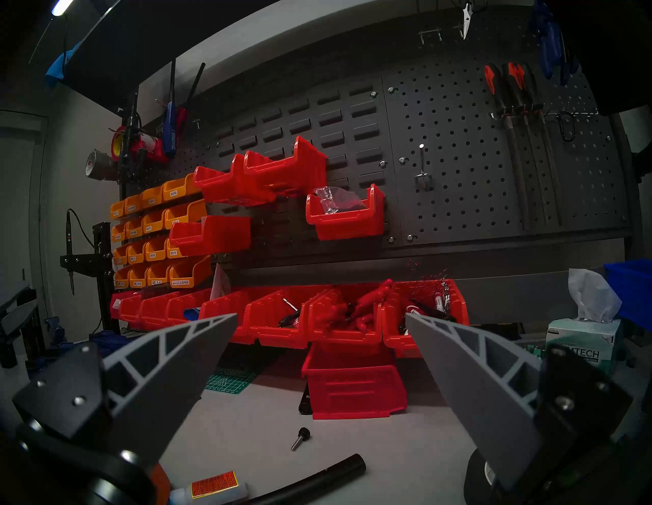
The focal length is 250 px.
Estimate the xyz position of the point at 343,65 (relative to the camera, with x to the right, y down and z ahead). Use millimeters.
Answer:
(48, -409, 504)

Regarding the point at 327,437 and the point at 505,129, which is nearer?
the point at 327,437

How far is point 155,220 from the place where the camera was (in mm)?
674

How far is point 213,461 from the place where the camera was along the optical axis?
242mm

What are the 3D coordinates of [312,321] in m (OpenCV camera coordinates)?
(-0.014, 0.102, 0.352)

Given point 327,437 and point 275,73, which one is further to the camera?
point 275,73

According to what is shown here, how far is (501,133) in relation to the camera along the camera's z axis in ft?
1.31

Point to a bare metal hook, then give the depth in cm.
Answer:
[422,165], 45.6 cm

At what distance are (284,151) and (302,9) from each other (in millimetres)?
533

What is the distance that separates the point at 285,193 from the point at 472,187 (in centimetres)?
35.2

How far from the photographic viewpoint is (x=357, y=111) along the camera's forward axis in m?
0.50

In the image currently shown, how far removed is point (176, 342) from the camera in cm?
7.8

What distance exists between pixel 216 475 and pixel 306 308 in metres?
0.23

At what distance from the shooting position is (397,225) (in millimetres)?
480

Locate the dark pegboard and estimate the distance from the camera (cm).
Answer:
(458, 159), 43.3 cm

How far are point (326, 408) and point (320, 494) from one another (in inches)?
5.02

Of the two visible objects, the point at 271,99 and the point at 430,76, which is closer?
the point at 430,76

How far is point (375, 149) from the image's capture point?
0.49 metres

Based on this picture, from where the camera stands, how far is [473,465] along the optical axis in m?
0.18
